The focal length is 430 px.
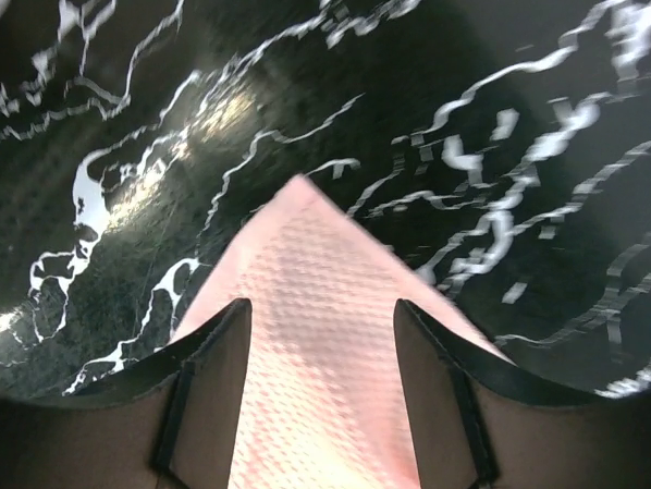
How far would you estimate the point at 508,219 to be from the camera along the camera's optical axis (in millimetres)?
173

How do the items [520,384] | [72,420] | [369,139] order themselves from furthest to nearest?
[369,139] → [520,384] → [72,420]

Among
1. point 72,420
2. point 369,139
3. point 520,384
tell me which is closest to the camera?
point 72,420

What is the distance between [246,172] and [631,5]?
157 millimetres

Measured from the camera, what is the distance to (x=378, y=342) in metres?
0.176

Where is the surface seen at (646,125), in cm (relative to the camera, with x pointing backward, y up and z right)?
(-16.5, 4.6, 12.5)

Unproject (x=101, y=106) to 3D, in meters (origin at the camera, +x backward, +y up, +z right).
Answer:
(-0.167, 0.054, -0.088)

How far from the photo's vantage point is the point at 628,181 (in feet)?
0.557

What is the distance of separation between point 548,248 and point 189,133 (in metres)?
0.153

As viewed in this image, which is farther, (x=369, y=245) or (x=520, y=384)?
(x=369, y=245)

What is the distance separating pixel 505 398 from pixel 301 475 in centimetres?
15.1

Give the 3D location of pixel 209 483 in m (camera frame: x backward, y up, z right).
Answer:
(-0.095, -0.054, -0.026)

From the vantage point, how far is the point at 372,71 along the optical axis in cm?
16.3

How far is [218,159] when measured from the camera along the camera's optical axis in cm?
17.0

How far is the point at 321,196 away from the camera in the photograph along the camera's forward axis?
17.2cm

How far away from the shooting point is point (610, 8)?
0.517 feet

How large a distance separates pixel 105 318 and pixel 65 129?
0.080 metres

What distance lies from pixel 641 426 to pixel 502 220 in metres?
0.145

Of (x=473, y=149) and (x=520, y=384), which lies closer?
(x=520, y=384)

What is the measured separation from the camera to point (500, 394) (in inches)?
2.59

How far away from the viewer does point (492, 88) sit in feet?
0.537

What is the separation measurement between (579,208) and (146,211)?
17.7cm

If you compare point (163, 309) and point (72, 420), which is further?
point (163, 309)
